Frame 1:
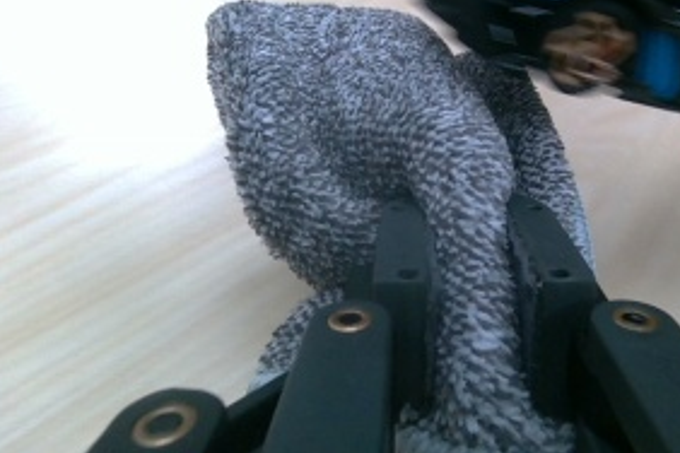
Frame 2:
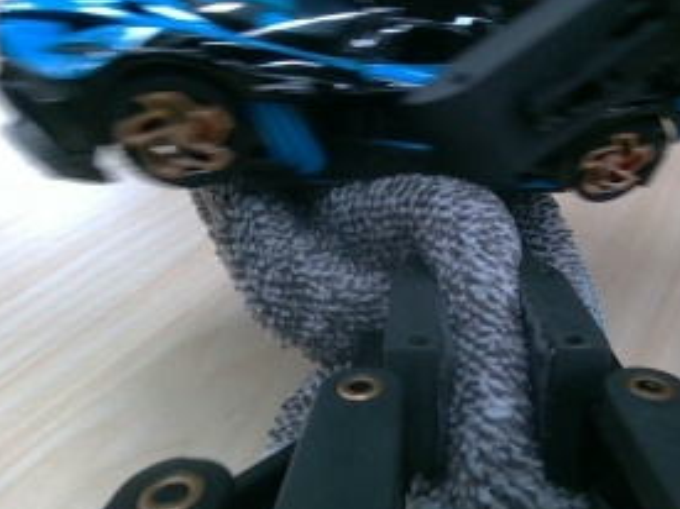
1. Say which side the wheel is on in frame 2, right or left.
Left.
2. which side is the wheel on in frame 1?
Right.
